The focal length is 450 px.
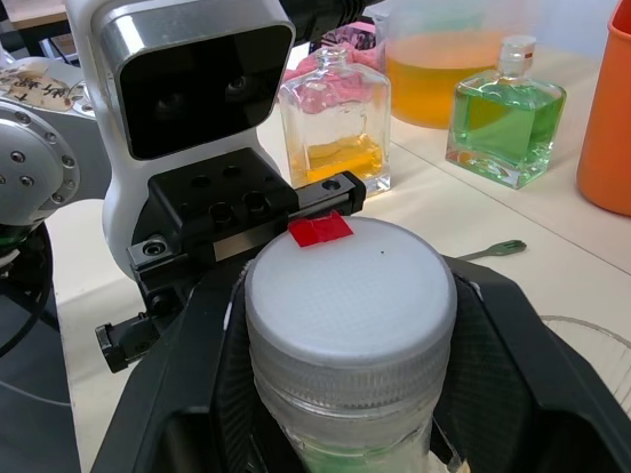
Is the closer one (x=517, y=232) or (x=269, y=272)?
(x=269, y=272)

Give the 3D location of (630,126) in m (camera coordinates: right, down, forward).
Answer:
(0.239, -0.084, 0.346)

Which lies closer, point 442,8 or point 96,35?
point 96,35

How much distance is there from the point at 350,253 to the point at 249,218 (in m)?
0.041

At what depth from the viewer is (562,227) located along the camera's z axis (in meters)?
0.387

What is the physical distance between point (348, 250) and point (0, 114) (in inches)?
6.61

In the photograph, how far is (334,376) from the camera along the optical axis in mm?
67

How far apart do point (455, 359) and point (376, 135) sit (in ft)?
1.162

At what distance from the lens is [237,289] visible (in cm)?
7.9

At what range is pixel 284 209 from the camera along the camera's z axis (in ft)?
0.400

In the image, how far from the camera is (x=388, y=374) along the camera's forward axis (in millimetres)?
68

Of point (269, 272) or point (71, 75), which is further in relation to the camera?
point (71, 75)

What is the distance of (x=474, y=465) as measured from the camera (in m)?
0.071

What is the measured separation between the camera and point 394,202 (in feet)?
1.433

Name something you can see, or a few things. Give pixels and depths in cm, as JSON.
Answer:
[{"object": "cap", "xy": [352, 301], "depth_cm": 7.5}, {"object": "long spoon", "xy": [490, 250], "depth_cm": 36.8}]

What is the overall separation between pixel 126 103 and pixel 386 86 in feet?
1.083

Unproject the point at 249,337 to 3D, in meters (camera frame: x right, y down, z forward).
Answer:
(-0.012, 0.018, 0.078)

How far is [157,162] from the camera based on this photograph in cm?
12.2
